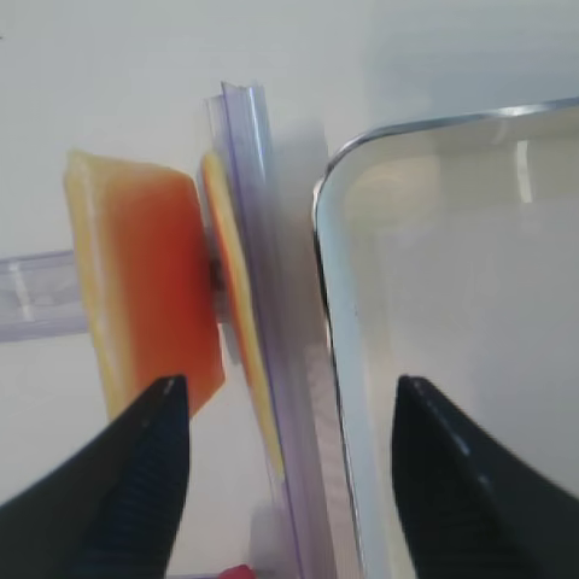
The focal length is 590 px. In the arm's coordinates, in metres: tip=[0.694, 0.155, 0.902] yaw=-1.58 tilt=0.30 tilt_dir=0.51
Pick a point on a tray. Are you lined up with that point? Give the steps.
Tray: pixel (478, 303)
Spot straight below the gripper: (329, 301)
Gap right in the image ≈ 0.057 m
Gap up in the image ≈ 0.001 m
Image right, in the arm's axes = (cos(yaw), sin(yaw)) = (cos(-1.58), sin(-1.58)) = (-0.009, -1.000)
Image up, in the arm's axes = (-sin(yaw), cos(yaw)) = (1.000, -0.009)
Move = gap right × image right + gap up × image up = 0.057 × (-0.009, -1.000) + 0.001 × (1.000, -0.009) = (0.000, -0.057) m
New position = tip + move = (0.694, 0.155) + (0.000, -0.057) = (0.694, 0.098) m
Length of the move = √(0.000² + (-0.057)²) = 0.057 m
Lined up (within 0.02 m)? 0.057 ≥ 0.02, so no
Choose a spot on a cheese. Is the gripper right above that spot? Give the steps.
Cheese: pixel (146, 284)
Spot straight below the gripper: (329, 301)
Gap right in the image ≈ -0.045 m
Gap up in the image ≈ 0.018 m
Image right, in the arm's axes = (cos(yaw), sin(yaw)) = (cos(-1.58), sin(-1.58)) = (-0.009, -1.000)
Image up, in the arm's axes = (-sin(yaw), cos(yaw)) = (1.000, -0.009)
Move = gap right × image right + gap up × image up = -0.045 × (-0.009, -1.000) + 0.018 × (1.000, -0.009) = (0.018, 0.045) m
New position = tip + move = (0.694, 0.155) + (0.018, 0.045) = (0.712, 0.200) m
Length of the move = √(0.018² + 0.045²) = 0.048 m
Lined up (within 0.02 m)? 0.048 ≥ 0.02, so no
